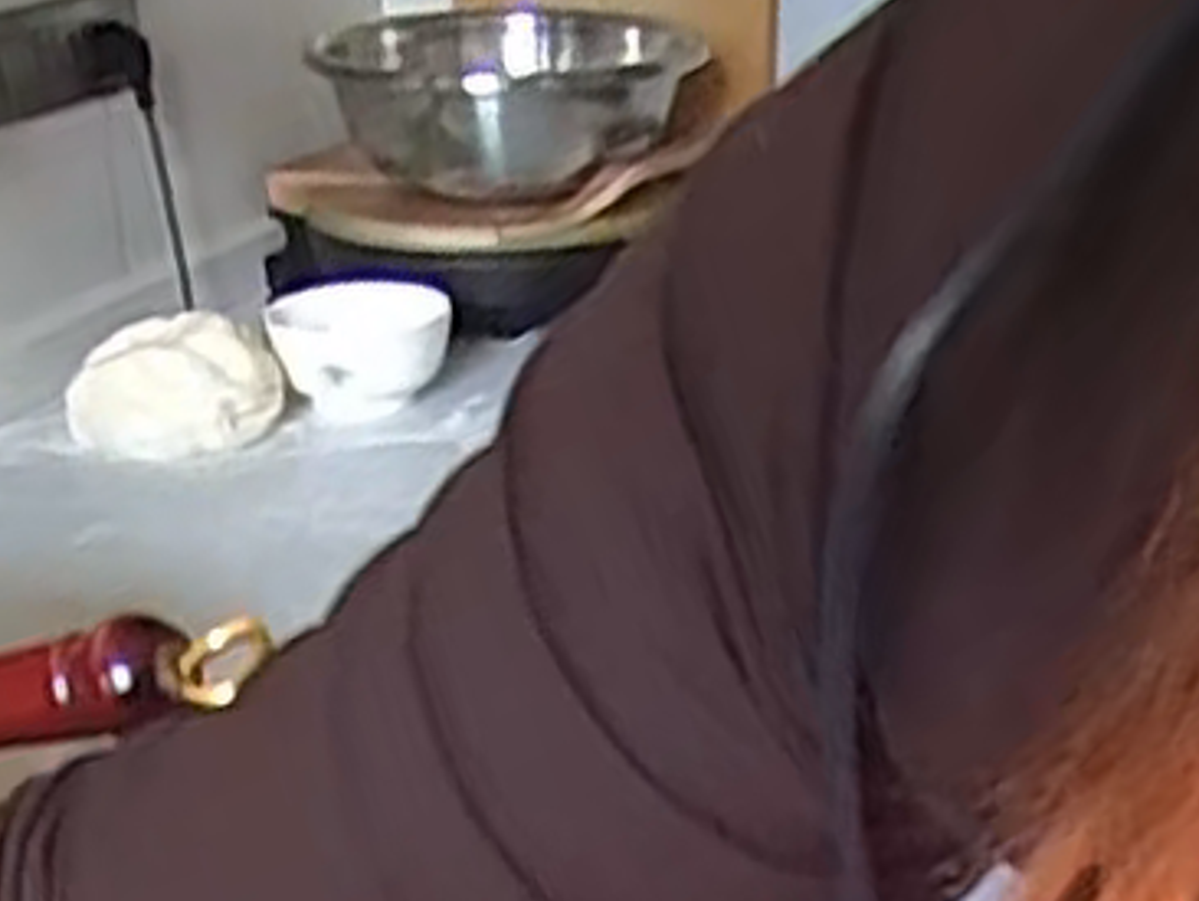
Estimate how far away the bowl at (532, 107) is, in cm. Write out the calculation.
Opposite edges: (313, 73), (710, 58)
True span ≈ 31.5 cm
Apparent span = sqrt((710 - 313)^2 + (73 - 58)^2) = 397 px
Focal length ≈ 2030 px
Distance = focal length * true span / apparent span = 2030 * 31.5 / 397 = 161.1 cm
